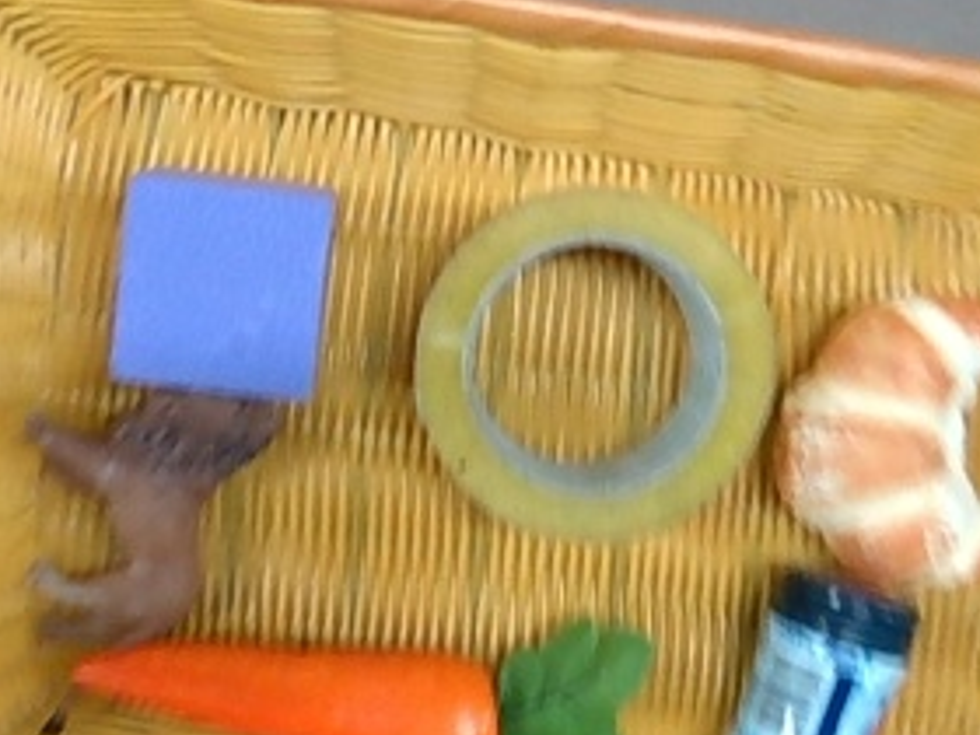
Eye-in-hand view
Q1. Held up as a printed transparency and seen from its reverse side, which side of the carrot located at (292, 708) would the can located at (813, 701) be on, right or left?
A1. left

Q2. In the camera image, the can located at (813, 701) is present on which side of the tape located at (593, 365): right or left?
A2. right

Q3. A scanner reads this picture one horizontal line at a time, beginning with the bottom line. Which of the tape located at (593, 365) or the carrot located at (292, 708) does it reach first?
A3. the carrot

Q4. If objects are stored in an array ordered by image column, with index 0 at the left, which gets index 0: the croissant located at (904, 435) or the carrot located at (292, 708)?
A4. the carrot

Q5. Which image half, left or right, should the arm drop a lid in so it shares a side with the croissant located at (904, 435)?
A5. right

